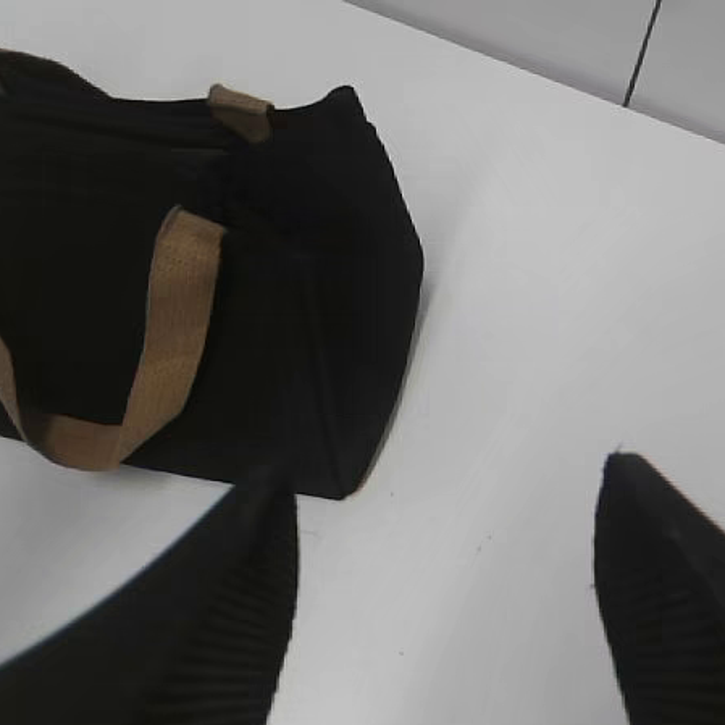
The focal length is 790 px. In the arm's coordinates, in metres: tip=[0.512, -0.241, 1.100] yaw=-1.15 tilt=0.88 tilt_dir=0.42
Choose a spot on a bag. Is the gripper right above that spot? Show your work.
Bag: at (183, 276)
Going straight down, the gripper lands at: (440, 678)
Gap right in the picture ~ -0.101 m
Gap up in the picture ~ 0.137 m
Picture right, in the arm's axes = (cos(yaw), sin(yaw)) = (cos(-1.15), sin(-1.15)) = (0.408, -0.913)
Picture up, in the arm's axes = (-sin(yaw), cos(yaw)) = (0.913, 0.408)
Move = gap right * picture right + gap up * picture up = -0.101 * (0.408, -0.913) + 0.137 * (0.913, 0.408) = (0.084, 0.148) m
Goal = tip + move = (0.512, -0.241) + (0.084, 0.148) = (0.596, -0.093) m
Distance to move = sqrt(0.084**2 + 0.148**2) = 0.170 m
Lined up (within 0.02 m)? 0.170 >= 0.02, so no
